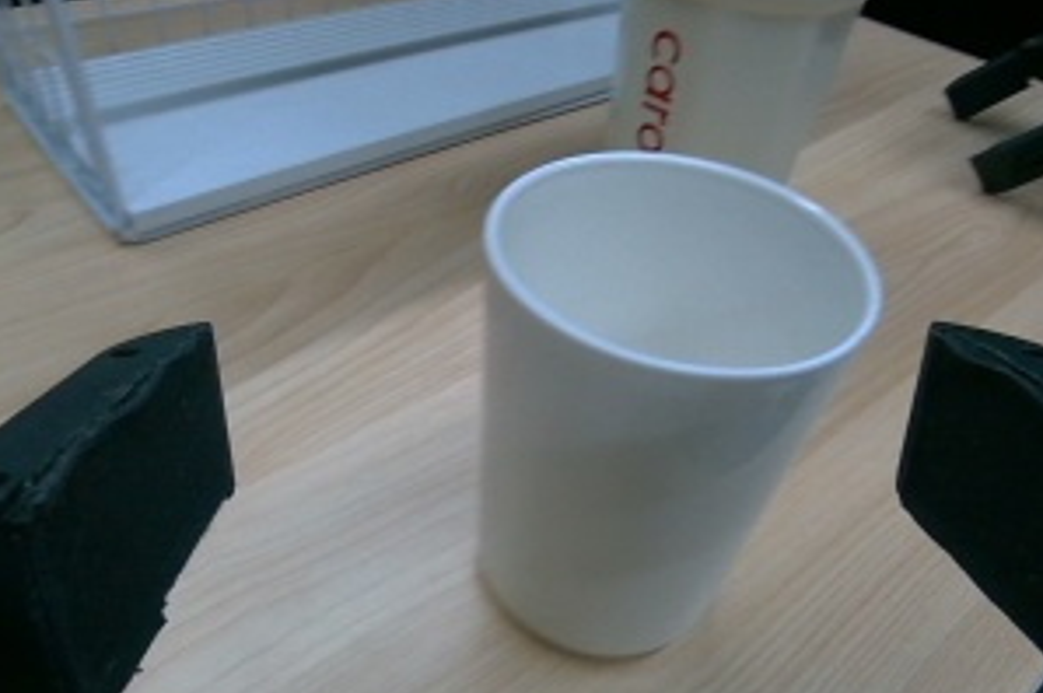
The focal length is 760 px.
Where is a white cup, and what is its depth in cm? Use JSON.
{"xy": [666, 404], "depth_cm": 12.4}
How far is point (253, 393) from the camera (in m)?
0.248
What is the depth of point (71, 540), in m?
0.065
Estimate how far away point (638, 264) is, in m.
0.181
